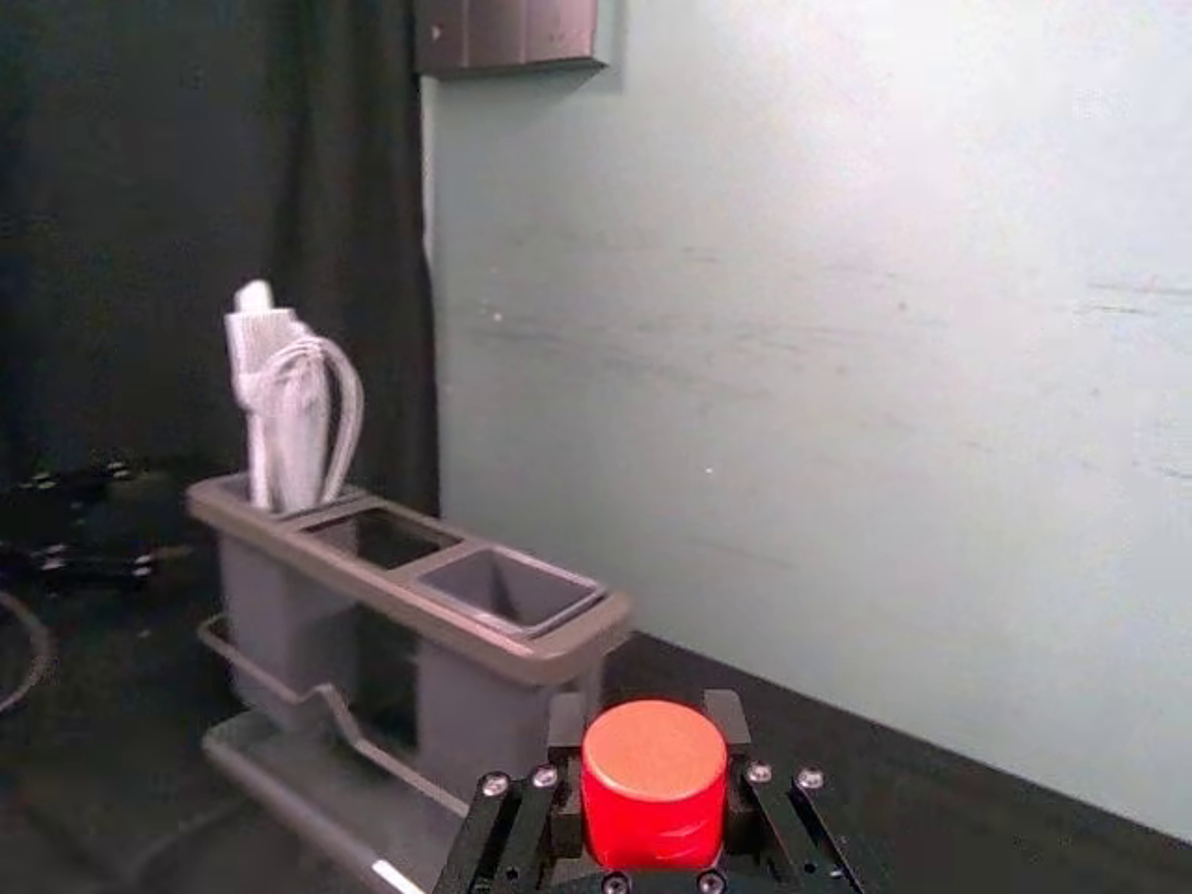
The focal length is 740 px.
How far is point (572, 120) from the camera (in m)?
0.82
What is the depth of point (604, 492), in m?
0.93
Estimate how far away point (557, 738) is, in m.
0.14
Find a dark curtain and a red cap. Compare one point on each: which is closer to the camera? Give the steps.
Dark curtain: at (189, 168), depth ≈ 78.6 cm
Red cap: at (652, 792), depth ≈ 11.5 cm
Compare the depths: 11.5 < 78.6
Closer: red cap
